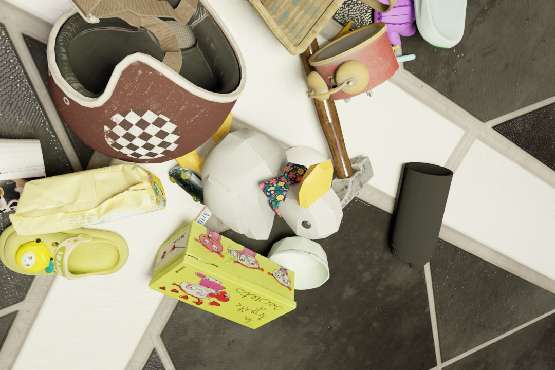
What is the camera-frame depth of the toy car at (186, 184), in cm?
76.7
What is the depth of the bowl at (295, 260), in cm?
85.0
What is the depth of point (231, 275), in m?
0.751
